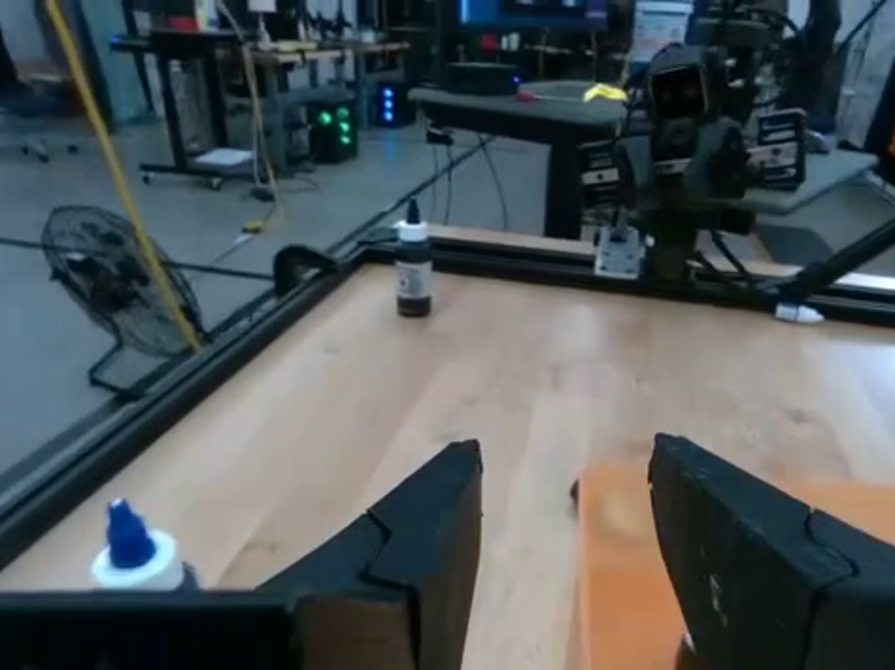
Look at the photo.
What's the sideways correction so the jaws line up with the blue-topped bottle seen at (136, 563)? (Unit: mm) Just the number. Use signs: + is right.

-140

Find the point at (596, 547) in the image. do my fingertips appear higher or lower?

higher

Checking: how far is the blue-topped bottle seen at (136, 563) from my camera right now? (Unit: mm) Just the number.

212

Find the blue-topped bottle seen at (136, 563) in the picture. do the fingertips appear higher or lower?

higher

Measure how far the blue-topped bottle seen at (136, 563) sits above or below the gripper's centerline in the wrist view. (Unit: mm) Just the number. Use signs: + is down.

+89

